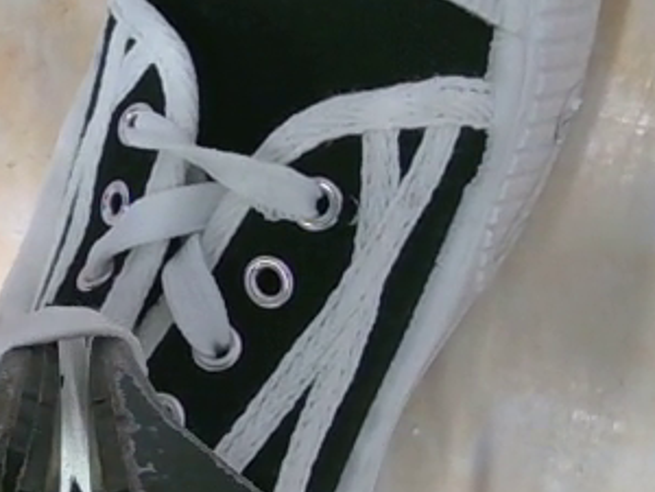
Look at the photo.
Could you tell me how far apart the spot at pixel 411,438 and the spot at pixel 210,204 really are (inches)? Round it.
3
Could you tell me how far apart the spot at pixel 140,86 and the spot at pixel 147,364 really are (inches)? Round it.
2
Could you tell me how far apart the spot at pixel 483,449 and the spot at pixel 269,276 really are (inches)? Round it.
3
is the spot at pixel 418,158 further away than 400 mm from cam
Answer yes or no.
no
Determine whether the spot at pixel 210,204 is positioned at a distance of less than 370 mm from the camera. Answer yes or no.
yes
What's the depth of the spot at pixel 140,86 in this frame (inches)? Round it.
7
